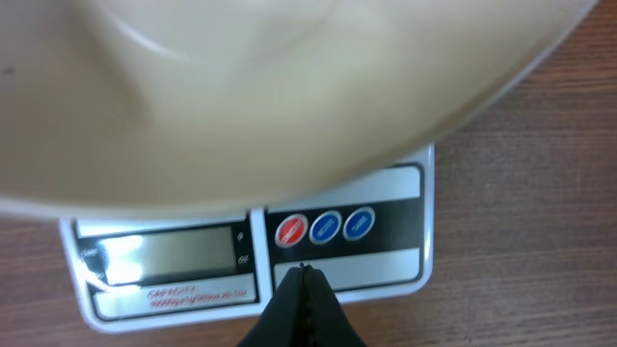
Question: If I push the scale at <145, 304> from its left side, will it move away from the centre or toward the centre of the photo?
Answer: Toward the centre

Question: Pulling a string tight with the display at <170, 255> as the anchor and the buttons at <326, 226> as the far end, which way does it stretch in the image, right or left?
Answer: Right

Question: Which way must the camera pan, right or left, for the scale at <145, 304> to leave the frame without ever passing the middle?
Answer: Right

